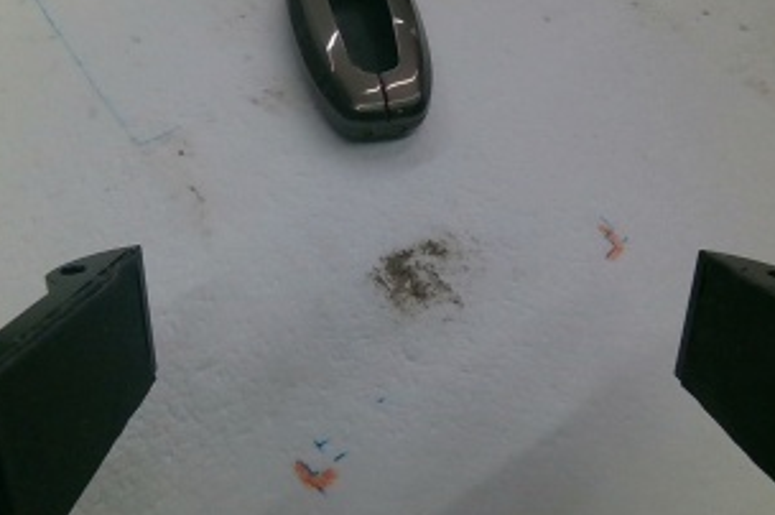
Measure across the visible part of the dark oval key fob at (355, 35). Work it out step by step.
Physical span ~ 3.8 cm
Opposite edges: (302, 51), (419, 17)
Apparent span = sqrt((419 - 302)**2 + (51 - 17)**2) = 122 px
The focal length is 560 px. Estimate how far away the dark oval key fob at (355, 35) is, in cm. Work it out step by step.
Distance = focal length * physical span / apparent span = 560 * 3.8 / 122 = 17.4 cm
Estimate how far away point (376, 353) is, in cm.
13.3
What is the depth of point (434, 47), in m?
0.19
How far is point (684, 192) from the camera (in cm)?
16.4
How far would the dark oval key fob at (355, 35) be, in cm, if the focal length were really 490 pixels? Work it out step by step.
Distance = focal length * physical span / apparent span = 490 * 3.8 / 122 = 15.3 cm
